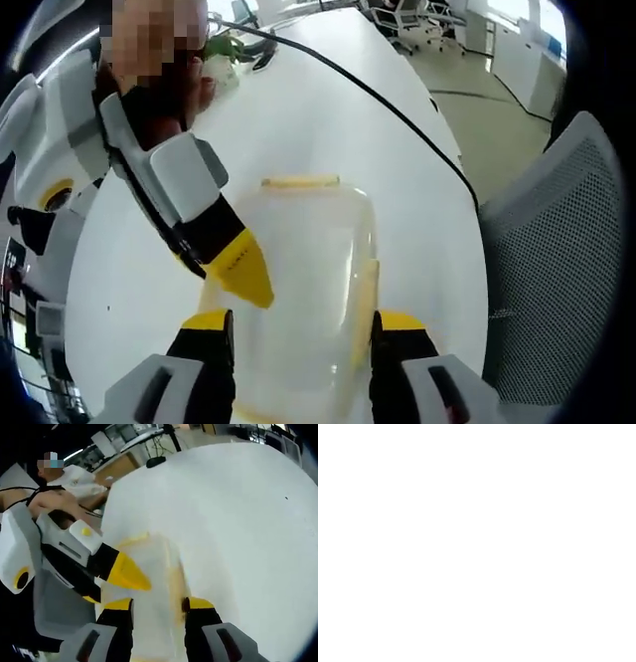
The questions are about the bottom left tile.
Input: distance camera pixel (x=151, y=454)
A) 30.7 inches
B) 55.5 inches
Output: A) 30.7 inches
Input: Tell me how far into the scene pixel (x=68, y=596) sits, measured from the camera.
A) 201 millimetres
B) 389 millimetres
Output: A) 201 millimetres
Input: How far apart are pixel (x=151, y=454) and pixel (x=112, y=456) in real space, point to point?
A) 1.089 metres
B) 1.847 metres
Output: A) 1.089 metres
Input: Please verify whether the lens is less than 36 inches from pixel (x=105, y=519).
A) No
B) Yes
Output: B) Yes
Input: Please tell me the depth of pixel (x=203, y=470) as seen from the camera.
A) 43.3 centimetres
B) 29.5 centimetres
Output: B) 29.5 centimetres
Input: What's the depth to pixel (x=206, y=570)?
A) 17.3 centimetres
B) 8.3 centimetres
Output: A) 17.3 centimetres
